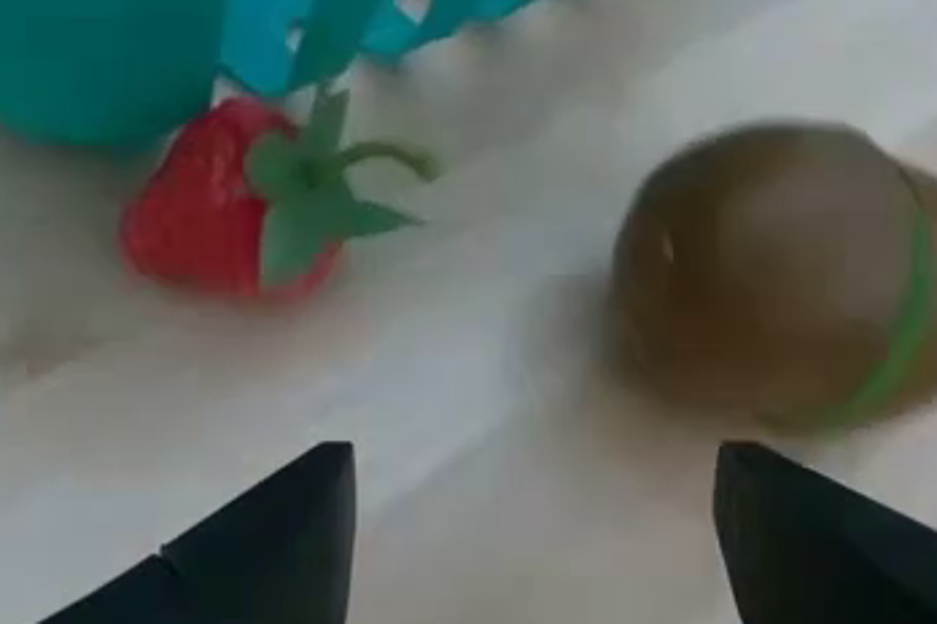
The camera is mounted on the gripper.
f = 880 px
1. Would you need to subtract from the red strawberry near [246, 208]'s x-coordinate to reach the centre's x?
no
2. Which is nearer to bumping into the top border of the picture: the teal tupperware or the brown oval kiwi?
the teal tupperware
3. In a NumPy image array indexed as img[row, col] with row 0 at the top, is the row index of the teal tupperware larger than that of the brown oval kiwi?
no
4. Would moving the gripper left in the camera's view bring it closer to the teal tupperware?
yes
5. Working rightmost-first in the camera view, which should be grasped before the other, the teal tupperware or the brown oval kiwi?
the brown oval kiwi
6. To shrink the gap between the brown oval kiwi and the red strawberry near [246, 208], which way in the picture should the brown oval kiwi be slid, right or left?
left
